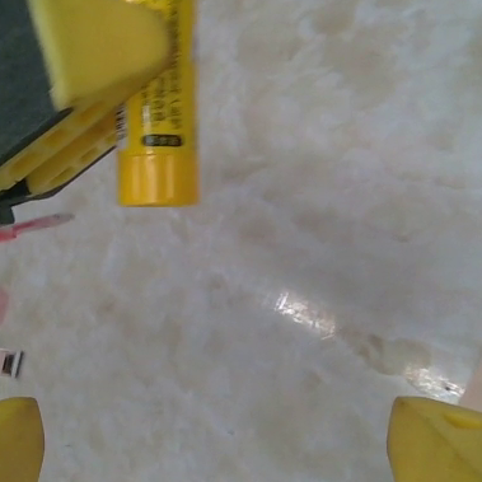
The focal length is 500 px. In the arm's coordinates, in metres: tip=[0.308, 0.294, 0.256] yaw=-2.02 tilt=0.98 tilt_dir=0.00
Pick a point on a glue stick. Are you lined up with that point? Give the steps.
Glue stick: pixel (157, 145)
Going straight down, the gripper lands at: (447, 434)
Gap right in the picture: about -0.025 m
Gap up in the picture: about 0.073 m
Picture right, in the arm's axes = (cos(yaw), sin(yaw)) = (cos(-2.02), sin(-2.02)) = (-0.434, -0.901)
Picture up, in the arm's axes = (-sin(yaw), cos(yaw)) = (0.901, -0.434)
Move = gap right * picture right + gap up * picture up = -0.025 * (-0.434, -0.901) + 0.073 * (0.901, -0.434) = (0.077, -0.009) m
Goal = tip + move = (0.308, 0.294) + (0.077, -0.009) = (0.385, 0.285) m
Distance to move = sqrt(0.077^2 + (-0.009)^2) = 0.078 m
Lined up (within 0.02 m)? 0.078 >= 0.02, so no
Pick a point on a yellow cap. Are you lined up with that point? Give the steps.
Yellow cap: pixel (154, 179)
Going straight down, the gripper lands at: (447, 434)
Gap right in the picture: about -0.029 m
Gap up in the picture: about 0.065 m
Picture right, in the arm's axes = (cos(yaw), sin(yaw)) = (cos(-2.02), sin(-2.02)) = (-0.434, -0.901)
Picture up, in the arm's axes = (-sin(yaw), cos(yaw)) = (0.901, -0.434)
Move = gap right * picture right + gap up * picture up = -0.029 * (-0.434, -0.901) + 0.065 * (0.901, -0.434) = (0.071, -0.002) m
Goal = tip + move = (0.308, 0.294) + (0.071, -0.002) = (0.379, 0.292) m
Distance to move = sqrt(0.071^2 + (-0.002)^2) = 0.071 m
Lined up (within 0.02 m)? 0.071 >= 0.02, so no
